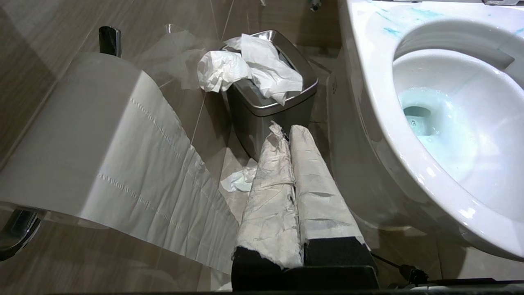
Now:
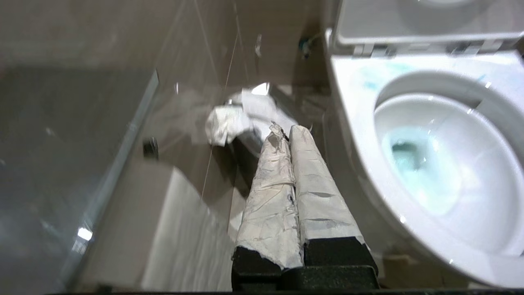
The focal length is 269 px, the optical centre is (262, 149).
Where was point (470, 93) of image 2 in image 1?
[502, 50]
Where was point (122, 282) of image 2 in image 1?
[56, 208]
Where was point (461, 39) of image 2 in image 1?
out of view
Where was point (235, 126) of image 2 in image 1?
[231, 73]
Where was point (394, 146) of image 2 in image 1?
[406, 109]
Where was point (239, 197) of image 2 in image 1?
[232, 158]
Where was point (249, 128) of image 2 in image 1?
[247, 76]
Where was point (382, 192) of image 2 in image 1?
[397, 148]
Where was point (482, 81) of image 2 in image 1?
[519, 35]
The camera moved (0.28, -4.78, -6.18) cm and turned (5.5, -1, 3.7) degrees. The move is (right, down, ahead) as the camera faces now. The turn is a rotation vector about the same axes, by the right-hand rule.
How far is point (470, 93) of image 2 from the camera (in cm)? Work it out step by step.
In image 1: (502, 50)
Lens distortion: small
Corrected for the turn = (502, 50) rotated by (-5.5, 1, -3.7) degrees = (496, 62)
Parallax in y = 62 - 93 = -31 px
Pixels from centre = 62 - 149 = -87 px
Depth = (focal length * move down - pixels from centre * move ahead) / parallax = (269 * (-4.78) - (-87) * (-6.18)) / (-31) = (-1285.82 - 537.66) / (-31) = -1823.48 / (-31) = 58.8 cm
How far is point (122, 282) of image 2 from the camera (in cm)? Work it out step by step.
In image 1: (56, 208)
Lens distortion: small
Corrected for the turn = (56, 208) rotated by (-5.5, 1, -3.7) degrees = (63, 248)
Parallax in x = 63 - 122 = -59 px
Pixels from centre = 63 - 262 = -199 px
Depth = (focal length * move right - pixels from centre * move ahead) / parallax = (269 * 0.28 - (-199) * (-6.18)) / (-59) = (75.32 - 1229.82) / (-59) = -1154.5 / (-59) = 19.6 cm
